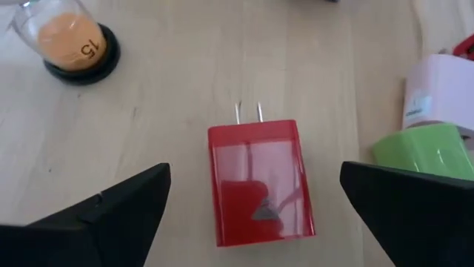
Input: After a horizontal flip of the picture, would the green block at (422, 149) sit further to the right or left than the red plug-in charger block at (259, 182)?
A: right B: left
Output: B
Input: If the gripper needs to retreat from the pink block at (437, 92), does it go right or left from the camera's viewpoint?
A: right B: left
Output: B
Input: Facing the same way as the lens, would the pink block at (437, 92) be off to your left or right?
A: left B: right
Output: B
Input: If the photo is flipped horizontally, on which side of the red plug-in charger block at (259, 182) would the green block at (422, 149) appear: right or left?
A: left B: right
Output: A
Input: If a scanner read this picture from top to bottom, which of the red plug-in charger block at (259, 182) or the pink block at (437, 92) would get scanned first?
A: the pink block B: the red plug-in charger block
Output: A
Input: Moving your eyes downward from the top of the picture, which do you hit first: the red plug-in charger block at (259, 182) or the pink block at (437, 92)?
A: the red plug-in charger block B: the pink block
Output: B
